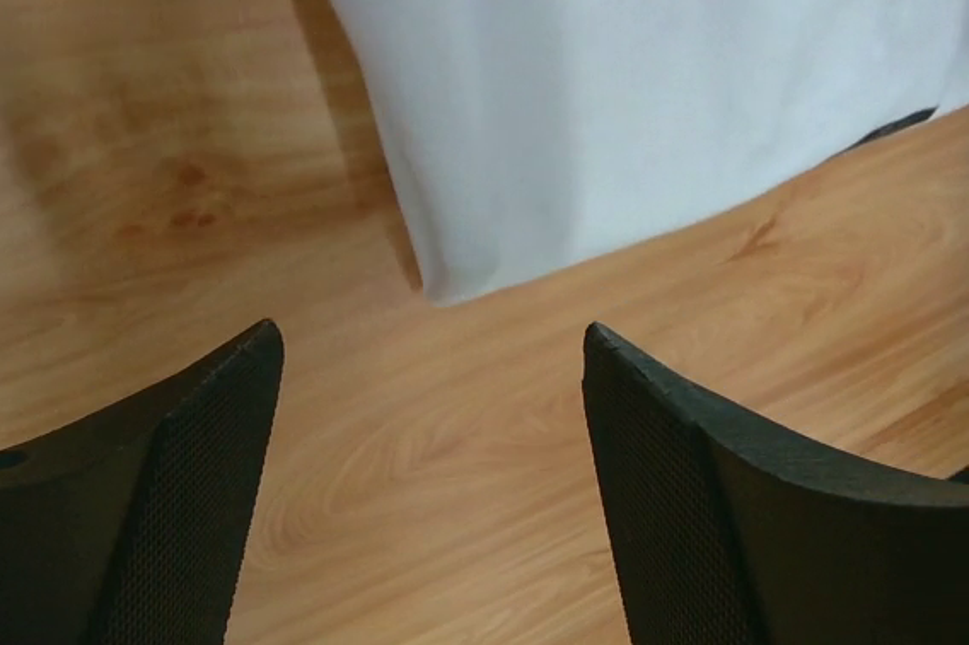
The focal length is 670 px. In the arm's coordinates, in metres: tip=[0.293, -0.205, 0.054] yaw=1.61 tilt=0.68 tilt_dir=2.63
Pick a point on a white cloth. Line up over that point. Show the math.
White cloth: pixel (615, 38)
Where the gripper would land: (373, 290)
Gap right in the image ≈ 0.043 m
Gap up in the image ≈ 0.067 m
Image right, in the arm's axes = (cos(yaw), sin(yaw)) = (cos(1.61), sin(1.61)) = (-0.039, 0.999)
Image up, in the arm's axes = (-sin(yaw), cos(yaw)) = (-0.999, -0.039)
Move = gap right × image right + gap up × image up = 0.043 × (-0.039, 0.999) + 0.067 × (-0.999, -0.039) = (-0.069, 0.040) m
Goal = tip + move = (0.293, -0.205) + (-0.069, 0.040) = (0.224, -0.165) m
Length of the move = √((-0.069)² + 0.040²) = 0.080 m
Lined up to begin with (within 0.02 m)? 0.080 ≥ 0.02, so no
